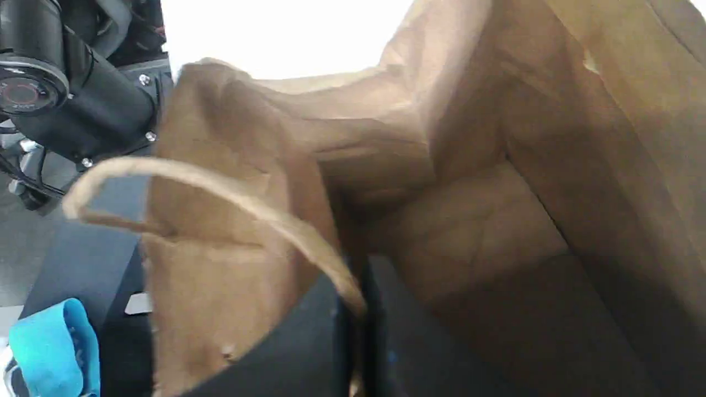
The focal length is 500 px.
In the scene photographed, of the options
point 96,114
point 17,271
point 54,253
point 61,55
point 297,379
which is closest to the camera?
point 297,379

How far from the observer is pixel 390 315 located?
0.086 meters

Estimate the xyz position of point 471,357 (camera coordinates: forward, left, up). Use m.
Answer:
(0.072, -0.016, -0.026)

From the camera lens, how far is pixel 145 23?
1684mm

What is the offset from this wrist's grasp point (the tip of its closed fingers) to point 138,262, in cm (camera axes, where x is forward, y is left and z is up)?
(41.5, 23.3, -6.7)

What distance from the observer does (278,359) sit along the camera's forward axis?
2.78 inches

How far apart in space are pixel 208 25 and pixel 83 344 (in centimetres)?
37.0

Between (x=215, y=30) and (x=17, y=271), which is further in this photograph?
(x=17, y=271)

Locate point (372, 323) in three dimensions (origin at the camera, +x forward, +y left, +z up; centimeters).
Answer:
(9.4, -0.3, -2.8)

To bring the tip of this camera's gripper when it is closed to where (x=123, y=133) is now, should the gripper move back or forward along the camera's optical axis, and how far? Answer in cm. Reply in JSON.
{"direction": "forward", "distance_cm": 36.9}

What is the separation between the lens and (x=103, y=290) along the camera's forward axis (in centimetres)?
53.9

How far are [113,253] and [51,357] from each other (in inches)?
4.77

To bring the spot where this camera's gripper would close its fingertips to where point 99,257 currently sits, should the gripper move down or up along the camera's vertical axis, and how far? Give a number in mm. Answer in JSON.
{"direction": "down", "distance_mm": 60}

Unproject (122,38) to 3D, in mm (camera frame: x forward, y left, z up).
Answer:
(1382, 645, 363)

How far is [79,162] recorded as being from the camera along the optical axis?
1.674 feet

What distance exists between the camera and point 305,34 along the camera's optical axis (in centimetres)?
53.1

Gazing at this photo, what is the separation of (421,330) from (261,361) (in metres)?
0.026

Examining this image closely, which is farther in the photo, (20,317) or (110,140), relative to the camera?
(20,317)

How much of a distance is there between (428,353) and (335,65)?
45.3 centimetres

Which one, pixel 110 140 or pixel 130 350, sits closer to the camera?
pixel 110 140

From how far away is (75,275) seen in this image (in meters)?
0.537

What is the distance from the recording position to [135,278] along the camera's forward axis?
54.6cm

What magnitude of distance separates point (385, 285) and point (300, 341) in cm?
2.6

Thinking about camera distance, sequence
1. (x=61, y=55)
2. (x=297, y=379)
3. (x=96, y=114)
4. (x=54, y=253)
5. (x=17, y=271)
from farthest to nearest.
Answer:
(x=17, y=271)
(x=54, y=253)
(x=96, y=114)
(x=61, y=55)
(x=297, y=379)

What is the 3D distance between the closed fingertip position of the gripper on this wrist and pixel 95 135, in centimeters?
44.0

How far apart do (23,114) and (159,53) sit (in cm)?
139.6

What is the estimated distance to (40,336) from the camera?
519 mm
